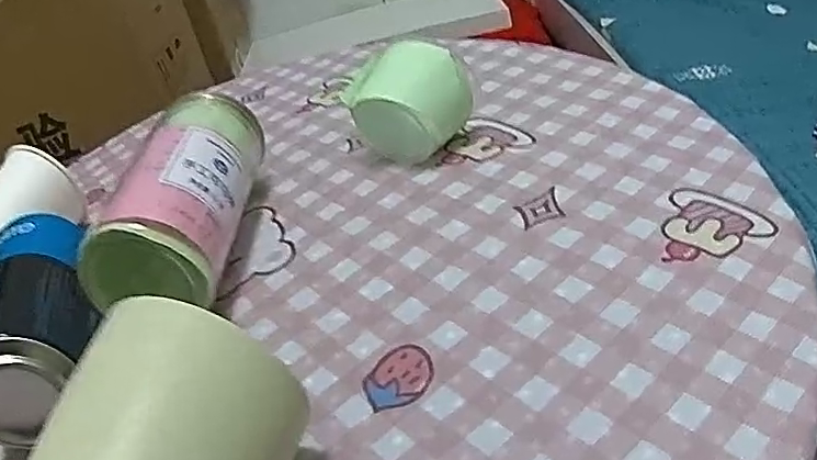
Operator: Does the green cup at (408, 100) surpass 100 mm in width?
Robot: No.
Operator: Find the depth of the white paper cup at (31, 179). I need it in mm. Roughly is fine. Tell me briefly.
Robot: Approximately 359 mm.
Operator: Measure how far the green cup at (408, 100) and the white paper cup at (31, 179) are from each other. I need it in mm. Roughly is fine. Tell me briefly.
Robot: Estimated: 244 mm.
